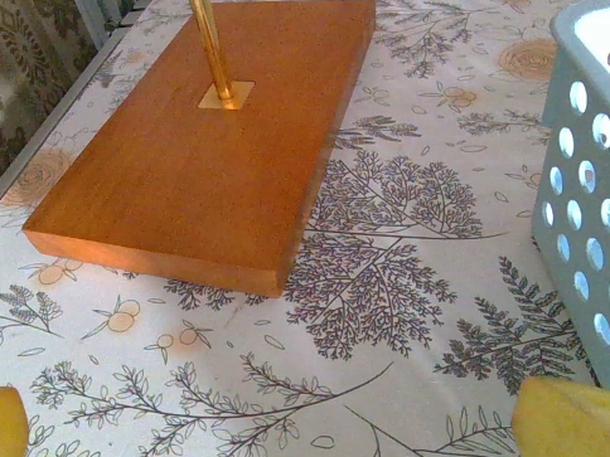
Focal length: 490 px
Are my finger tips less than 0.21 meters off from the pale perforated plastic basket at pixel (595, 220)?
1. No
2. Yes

2

